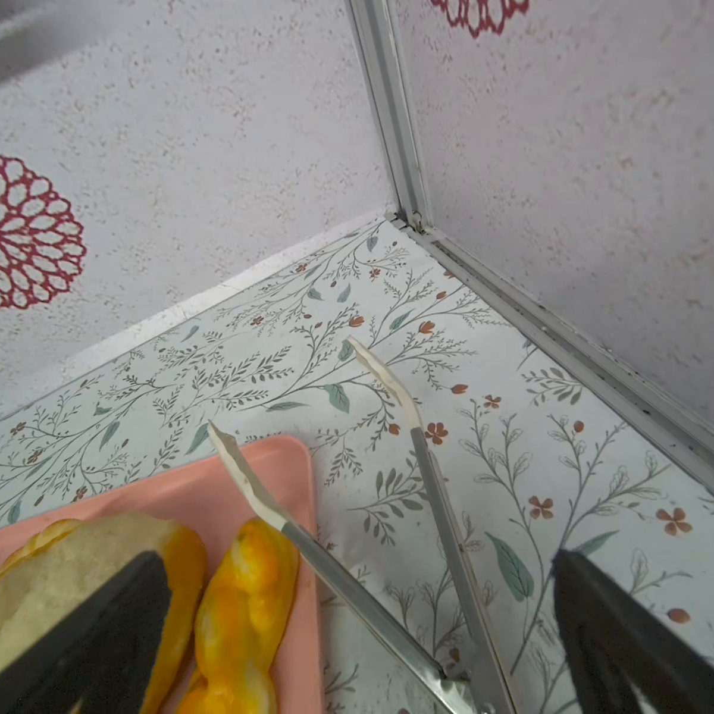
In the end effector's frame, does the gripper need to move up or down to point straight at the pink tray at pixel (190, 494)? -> down
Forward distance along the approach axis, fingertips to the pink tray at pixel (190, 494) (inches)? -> 6.6 in
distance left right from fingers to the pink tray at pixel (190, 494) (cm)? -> 13.1 cm to the left
